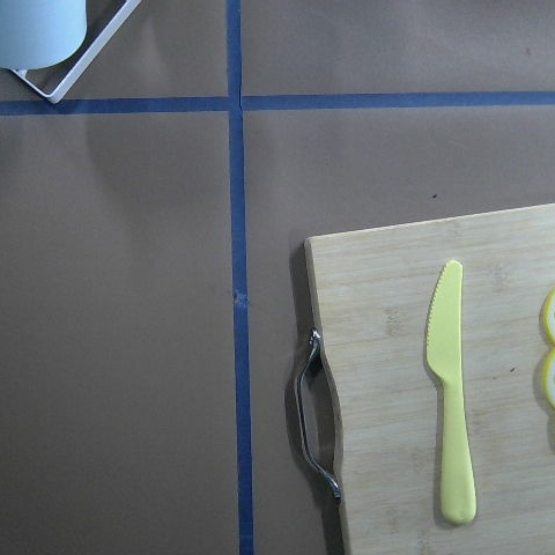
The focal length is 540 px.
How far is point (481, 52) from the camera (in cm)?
37.1
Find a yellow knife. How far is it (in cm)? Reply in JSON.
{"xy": [443, 323], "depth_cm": 35.5}
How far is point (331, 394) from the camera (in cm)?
36.8
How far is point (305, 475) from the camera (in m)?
0.37
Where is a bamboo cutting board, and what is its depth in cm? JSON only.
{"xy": [371, 276], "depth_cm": 35.6}
